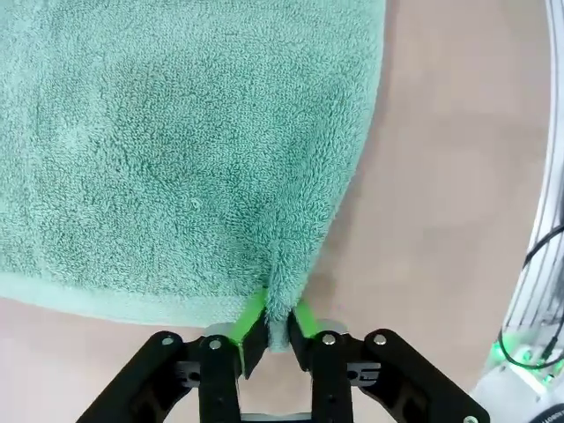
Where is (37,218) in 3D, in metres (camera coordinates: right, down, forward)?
(-0.125, 0.001, 0.131)

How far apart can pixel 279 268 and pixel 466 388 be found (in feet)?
0.581

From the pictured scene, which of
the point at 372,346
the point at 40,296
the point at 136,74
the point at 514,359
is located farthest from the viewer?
the point at 514,359

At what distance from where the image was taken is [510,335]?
33.4 centimetres

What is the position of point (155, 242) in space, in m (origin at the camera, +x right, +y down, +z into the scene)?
(-0.058, 0.012, 0.141)

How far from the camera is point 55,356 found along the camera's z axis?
0.524 ft

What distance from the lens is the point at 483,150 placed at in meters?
0.141

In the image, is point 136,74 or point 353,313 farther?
point 353,313

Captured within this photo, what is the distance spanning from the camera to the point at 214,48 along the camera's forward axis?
0.123m

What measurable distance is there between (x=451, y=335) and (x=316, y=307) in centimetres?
9.2

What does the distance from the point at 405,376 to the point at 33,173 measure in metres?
0.184

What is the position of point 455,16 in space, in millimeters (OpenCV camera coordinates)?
(89, -102, 123)

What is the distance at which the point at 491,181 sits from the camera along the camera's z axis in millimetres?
145

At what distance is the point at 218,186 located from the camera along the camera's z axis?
0.453 ft

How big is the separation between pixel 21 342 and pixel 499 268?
1.038 ft

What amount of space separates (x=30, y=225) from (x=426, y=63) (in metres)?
0.215

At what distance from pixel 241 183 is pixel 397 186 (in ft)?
0.237

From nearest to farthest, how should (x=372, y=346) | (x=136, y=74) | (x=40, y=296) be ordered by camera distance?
(x=372, y=346), (x=136, y=74), (x=40, y=296)

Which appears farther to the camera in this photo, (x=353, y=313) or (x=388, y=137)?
(x=353, y=313)

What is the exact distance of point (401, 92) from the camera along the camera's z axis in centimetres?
13.3

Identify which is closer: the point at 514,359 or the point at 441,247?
the point at 441,247

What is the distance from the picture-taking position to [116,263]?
142 millimetres

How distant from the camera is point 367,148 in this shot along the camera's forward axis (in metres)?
0.139
